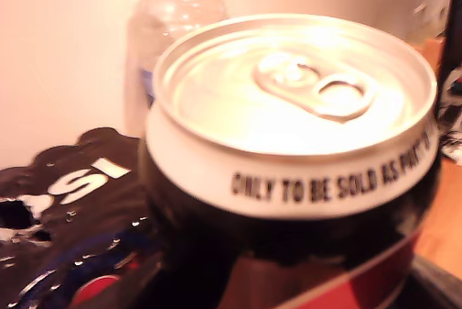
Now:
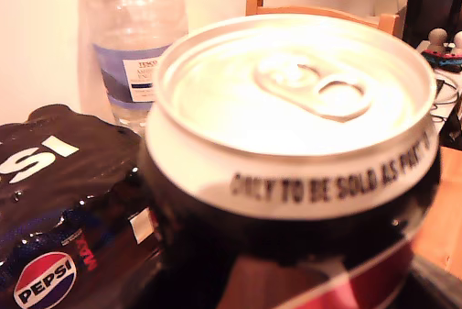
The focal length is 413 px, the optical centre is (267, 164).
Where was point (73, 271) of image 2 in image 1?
hidden
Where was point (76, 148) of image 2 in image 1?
[126, 170]
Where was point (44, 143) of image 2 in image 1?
[94, 165]
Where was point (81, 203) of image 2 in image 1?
[134, 224]
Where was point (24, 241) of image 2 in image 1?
[77, 263]
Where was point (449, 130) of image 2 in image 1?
out of view
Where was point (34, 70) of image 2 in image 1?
[83, 94]
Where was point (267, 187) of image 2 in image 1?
moved
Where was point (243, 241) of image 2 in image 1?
on the gripper
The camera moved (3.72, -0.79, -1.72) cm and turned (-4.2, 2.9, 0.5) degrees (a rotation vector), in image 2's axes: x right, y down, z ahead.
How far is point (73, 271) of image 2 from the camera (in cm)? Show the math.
Match in image 1: hidden, so can't triangulate
Depth ~ 41.6 cm
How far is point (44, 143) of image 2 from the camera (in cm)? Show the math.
Match in image 1: (94, 165)
Lens distortion: small
Without the rotation = (94, 165) rotated by (4.2, -2.9, -0.5) degrees = (68, 136)
Shift in x = 68 - 44 = 24 px
Pixels from centre = 68 - 267 = -199 px
Depth = (focal length * move right - pixels from centre * move ahead) / shift = (413 * 3.72 - (-199) * (-1.72)) / 24 = (1536.36 - 342.28) / 24 = 1194.08 / 24 = 49.8 cm
